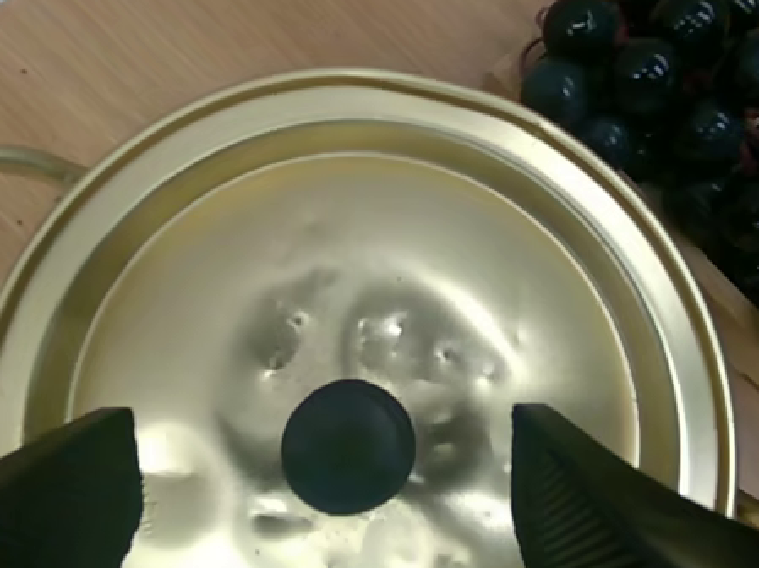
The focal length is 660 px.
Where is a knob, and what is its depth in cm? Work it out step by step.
Position in the image: (350, 447)
Edge pixels: (348, 379), (348, 514)
Apparent size = 514 - 379 = 135 px
Actual size ~ 2.8 cm
Distance from the camera = focal length * actual size / apparent size = 660 * 2.8 / 135 = 13.7 cm
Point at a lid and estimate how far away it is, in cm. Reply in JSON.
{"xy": [435, 266], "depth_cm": 15.1}
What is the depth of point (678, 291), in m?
0.15
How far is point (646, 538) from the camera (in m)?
0.07
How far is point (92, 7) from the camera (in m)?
0.24
